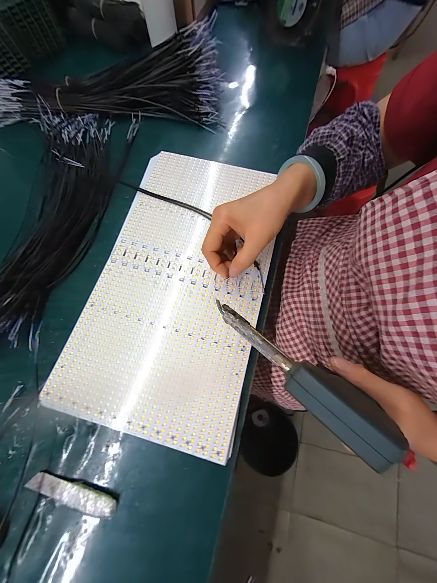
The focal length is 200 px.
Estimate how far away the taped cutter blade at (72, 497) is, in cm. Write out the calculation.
Edges: (29, 480), (116, 509)
Physical size ≈ 10.3 cm
Size in the image = √((116 - 29)² + (509 - 480)²) = 92 px
Distance from the camera = focal length · physical size / size in the image = 200 · 10.3 / 92 = 22.4 cm
